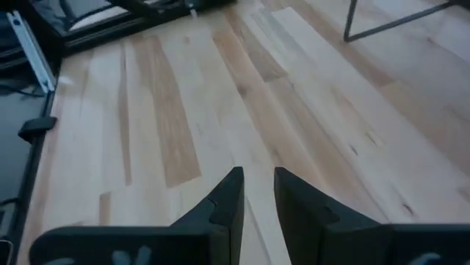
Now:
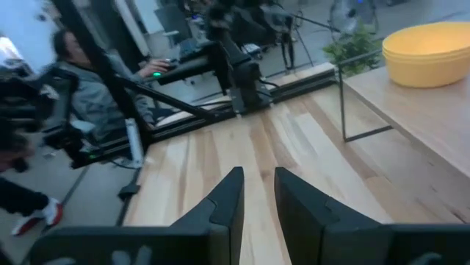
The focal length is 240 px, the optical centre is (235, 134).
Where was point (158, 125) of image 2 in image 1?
[73, 28]
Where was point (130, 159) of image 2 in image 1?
[31, 81]
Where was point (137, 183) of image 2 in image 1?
[51, 114]
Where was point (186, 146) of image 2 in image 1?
[120, 58]
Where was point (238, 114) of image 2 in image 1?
[192, 10]
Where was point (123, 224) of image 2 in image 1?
[37, 178]
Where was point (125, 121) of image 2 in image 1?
[8, 16]
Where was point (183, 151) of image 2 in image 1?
[116, 65]
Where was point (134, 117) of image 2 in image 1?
[18, 10]
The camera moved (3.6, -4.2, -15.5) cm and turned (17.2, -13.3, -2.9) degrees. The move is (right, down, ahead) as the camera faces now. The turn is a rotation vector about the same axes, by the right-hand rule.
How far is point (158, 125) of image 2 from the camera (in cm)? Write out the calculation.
Same point in image 1: (73, 28)
Lens distortion: small
Without the rotation = (73, 28) rotated by (-17.2, 13.3, 2.9) degrees = (156, 108)
Disparity in y = 108 - 125 = -17 px
Pixels from centre = 108 - 134 = -26 px
Depth = (focal length * move down - pixels from centre * move ahead) / disparity = (240 * (-4.2) - (-26) * (-15.5)) / (-17) = (-1008 - 403) / (-17) = -1411 / (-17) = 83.0 cm
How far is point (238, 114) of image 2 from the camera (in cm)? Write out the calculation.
Same point in image 1: (192, 10)
Lens distortion: small
Without the rotation = (192, 10) rotated by (-17.2, 13.3, 2.9) degrees = (254, 92)
Disparity in y = 92 - 114 = -22 px
Pixels from centre = 92 - 134 = -42 px
Depth = (focal length * move down - pixels from centre * move ahead) / disparity = (240 * (-4.2) - (-42) * (-15.5)) / (-22) = (-1008 - 651) / (-22) = -1659 / (-22) = 75.4 cm
